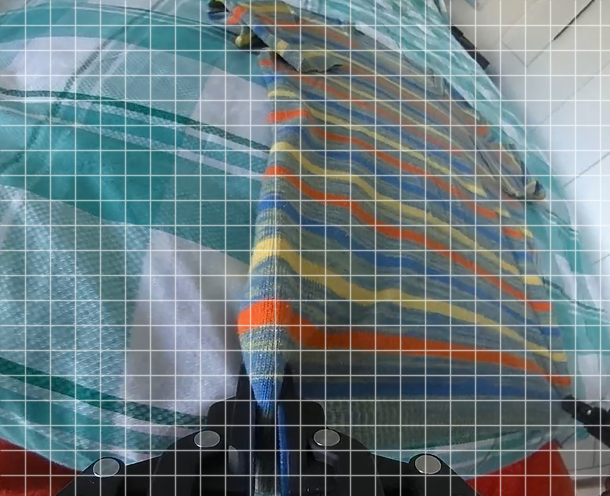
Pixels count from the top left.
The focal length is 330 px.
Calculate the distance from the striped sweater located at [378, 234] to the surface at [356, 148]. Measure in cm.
roughly 7.9 cm
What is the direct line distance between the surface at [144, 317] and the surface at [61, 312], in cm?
roughly 3.5 cm
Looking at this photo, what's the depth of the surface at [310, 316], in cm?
roughly 14.5 cm
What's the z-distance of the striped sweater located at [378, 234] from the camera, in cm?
roughly 20.4 cm
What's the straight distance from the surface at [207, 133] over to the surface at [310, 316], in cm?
roughly 13.0 cm
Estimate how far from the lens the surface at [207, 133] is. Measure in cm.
roughly 19.1 cm
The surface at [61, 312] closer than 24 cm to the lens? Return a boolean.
true
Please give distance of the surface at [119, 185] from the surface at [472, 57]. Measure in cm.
roughly 196.2 cm
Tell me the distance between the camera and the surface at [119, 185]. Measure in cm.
roughly 14.0 cm
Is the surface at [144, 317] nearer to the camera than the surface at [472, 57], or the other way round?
the surface at [144, 317]
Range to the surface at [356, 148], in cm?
roughly 24.3 cm
